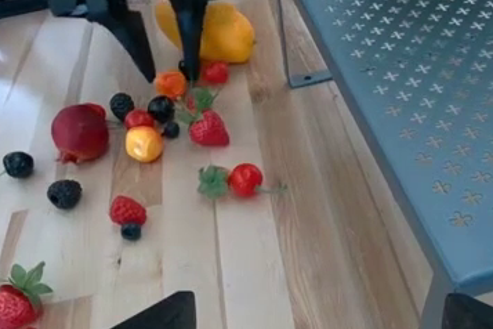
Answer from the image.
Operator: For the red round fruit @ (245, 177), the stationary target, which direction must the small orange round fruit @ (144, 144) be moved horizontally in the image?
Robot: right
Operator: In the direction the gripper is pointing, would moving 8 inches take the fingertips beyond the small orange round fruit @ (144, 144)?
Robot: no
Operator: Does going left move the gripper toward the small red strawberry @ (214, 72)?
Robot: yes
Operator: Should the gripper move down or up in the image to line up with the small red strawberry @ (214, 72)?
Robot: up
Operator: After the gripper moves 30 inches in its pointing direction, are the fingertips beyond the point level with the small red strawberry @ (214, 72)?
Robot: yes
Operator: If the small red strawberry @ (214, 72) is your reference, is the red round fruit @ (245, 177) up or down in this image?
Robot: down
